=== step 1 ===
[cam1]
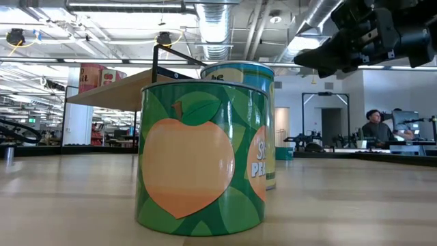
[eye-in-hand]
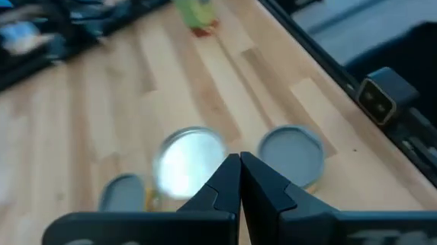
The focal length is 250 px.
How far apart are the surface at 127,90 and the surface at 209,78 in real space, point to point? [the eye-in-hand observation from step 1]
Approximately 14.9 cm

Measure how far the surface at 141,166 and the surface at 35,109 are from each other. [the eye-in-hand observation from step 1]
Approximately 29.0 cm

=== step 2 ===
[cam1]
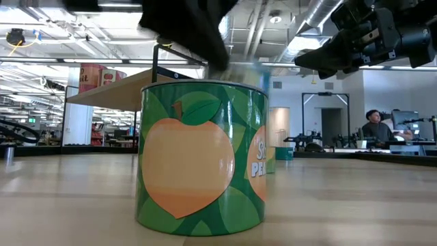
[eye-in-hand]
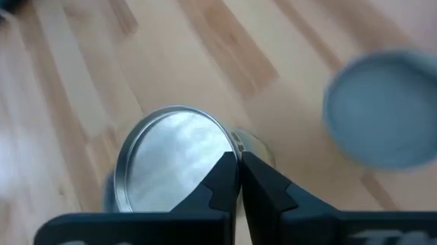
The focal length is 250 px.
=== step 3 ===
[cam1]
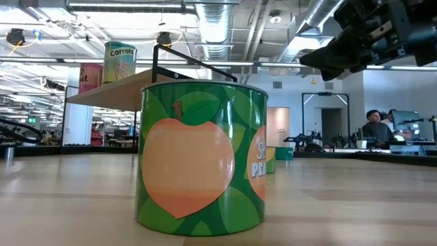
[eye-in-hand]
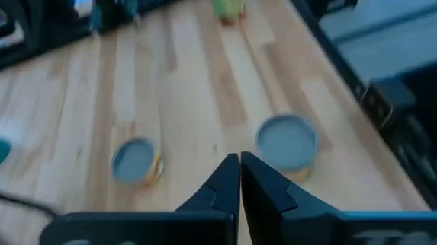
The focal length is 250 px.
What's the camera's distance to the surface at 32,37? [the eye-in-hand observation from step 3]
Approximately 26.5 cm

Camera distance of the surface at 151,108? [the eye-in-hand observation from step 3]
Approximately 41.0 cm

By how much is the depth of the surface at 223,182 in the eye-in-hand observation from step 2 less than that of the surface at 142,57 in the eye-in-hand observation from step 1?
38.4 cm

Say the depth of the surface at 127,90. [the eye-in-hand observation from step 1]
Approximately 42.7 cm

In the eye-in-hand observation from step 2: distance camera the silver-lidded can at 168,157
Approximately 12.6 cm

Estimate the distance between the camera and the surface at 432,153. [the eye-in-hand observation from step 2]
Approximately 11.9 cm

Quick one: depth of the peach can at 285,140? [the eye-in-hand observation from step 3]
Approximately 26.9 cm

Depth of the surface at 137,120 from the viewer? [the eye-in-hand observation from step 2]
Approximately 26.1 cm

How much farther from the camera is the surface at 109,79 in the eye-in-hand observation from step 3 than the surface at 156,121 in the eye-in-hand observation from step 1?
10.3 cm

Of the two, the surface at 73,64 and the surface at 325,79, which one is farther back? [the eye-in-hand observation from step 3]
The surface at 73,64

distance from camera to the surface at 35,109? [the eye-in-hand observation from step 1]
Approximately 46.9 cm

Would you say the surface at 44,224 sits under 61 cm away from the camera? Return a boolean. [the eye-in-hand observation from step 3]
True

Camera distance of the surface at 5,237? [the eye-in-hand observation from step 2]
Approximately 31.4 cm

